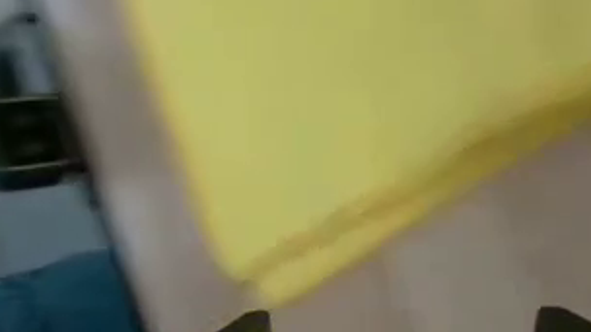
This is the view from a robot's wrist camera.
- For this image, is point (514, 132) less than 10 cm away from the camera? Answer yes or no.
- no
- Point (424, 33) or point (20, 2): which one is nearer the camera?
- point (424, 33)
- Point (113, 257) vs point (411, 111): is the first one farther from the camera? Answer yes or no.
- yes
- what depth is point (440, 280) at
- 19.4 cm
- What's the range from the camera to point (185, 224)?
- 30.9 cm
